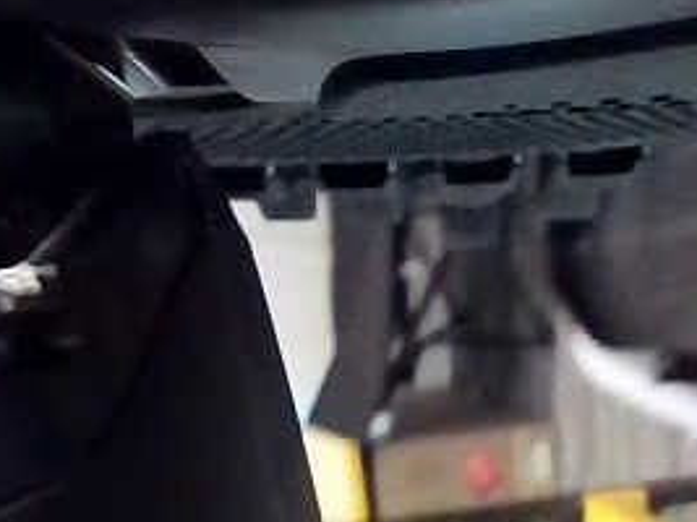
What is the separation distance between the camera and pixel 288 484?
79 mm

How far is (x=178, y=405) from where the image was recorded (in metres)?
0.064

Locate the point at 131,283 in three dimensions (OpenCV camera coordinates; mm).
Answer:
(-17, 2, 61)

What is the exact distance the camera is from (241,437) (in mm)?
72

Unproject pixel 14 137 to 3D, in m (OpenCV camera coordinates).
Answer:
(-0.026, -0.010, 0.062)

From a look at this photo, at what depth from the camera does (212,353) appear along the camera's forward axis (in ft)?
0.227

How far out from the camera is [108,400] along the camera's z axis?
57 mm

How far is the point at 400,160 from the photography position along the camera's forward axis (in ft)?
0.366

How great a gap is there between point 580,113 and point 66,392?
0.067 m

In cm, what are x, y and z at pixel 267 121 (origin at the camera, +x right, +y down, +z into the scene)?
(-0.9, -1.5, 8.8)

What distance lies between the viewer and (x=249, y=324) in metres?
0.075

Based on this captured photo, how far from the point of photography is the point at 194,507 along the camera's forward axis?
0.211 feet

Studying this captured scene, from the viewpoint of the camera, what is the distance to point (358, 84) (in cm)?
7.9

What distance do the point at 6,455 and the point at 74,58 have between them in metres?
0.032
